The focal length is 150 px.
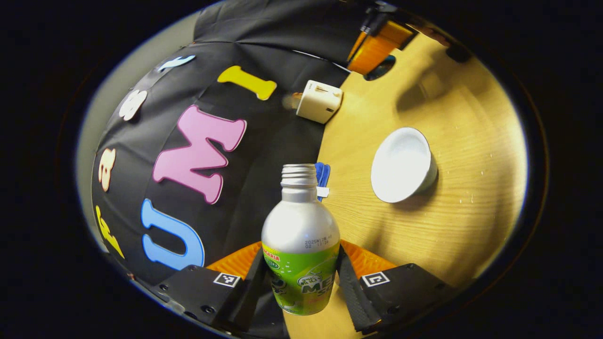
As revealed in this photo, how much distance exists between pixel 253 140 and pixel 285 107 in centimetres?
20.9

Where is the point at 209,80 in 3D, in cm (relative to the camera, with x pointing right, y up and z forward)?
(-38.0, 43.3, 42.8)

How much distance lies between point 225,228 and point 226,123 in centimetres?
38.5

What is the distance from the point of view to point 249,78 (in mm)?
491

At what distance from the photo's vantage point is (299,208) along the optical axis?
3.84 inches

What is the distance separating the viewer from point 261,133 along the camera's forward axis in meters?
0.490

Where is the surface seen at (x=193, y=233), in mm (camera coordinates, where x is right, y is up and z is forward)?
(-337, -219, 347)

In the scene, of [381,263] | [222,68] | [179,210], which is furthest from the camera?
[222,68]

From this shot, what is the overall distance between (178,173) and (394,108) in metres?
0.587

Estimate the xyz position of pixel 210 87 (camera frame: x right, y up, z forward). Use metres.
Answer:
(-0.361, 0.383, 0.430)

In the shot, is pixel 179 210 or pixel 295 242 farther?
pixel 179 210

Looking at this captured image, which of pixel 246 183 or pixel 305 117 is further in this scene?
pixel 305 117

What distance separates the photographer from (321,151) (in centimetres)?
55.1

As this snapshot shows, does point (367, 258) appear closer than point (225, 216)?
Yes

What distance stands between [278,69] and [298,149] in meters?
0.421

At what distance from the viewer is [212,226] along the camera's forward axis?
38.1 cm

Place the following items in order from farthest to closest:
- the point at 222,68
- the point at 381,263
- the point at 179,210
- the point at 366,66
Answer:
the point at 222,68
the point at 179,210
the point at 366,66
the point at 381,263

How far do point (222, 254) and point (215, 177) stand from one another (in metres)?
0.292

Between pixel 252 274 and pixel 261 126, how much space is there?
1.654ft

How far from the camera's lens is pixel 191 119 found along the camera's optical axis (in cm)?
39.0

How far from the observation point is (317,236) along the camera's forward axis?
0.088 meters

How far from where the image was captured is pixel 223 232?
0.393m

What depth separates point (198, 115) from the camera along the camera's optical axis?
1.317ft
